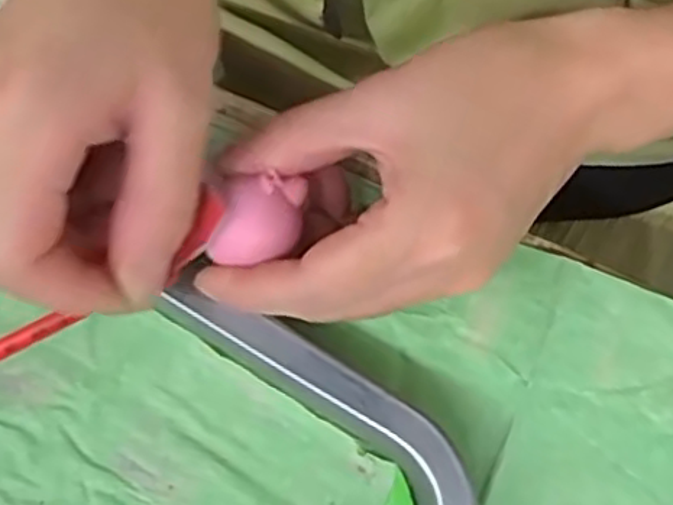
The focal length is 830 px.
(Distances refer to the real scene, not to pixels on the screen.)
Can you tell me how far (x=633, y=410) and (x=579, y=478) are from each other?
0.089 ft

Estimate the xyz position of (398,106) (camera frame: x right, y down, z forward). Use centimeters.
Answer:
(1.8, -4.1, 22.8)

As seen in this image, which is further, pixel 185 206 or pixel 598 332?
pixel 598 332

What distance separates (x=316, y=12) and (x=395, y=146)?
208 millimetres

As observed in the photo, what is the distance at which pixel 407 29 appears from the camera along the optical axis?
36.4 cm

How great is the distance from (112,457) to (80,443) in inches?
0.43

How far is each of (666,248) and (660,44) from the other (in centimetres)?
14.7

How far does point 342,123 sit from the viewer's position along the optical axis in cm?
23.1

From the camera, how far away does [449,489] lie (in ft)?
0.76

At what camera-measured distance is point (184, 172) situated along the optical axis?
0.712 feet

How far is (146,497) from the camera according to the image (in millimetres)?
258

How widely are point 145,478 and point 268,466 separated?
0.04m

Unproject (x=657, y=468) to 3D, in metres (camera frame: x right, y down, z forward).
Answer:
(0.097, 0.065, 0.249)

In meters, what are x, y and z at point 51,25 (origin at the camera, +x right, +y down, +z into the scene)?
(-0.067, -0.054, 0.199)

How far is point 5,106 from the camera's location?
7.51 inches

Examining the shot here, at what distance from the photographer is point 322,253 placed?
22.2 cm

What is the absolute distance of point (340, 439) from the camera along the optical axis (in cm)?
25.4

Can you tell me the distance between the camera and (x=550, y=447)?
25.1 cm

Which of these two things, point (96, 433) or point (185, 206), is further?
point (96, 433)

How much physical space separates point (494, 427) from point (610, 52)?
117mm
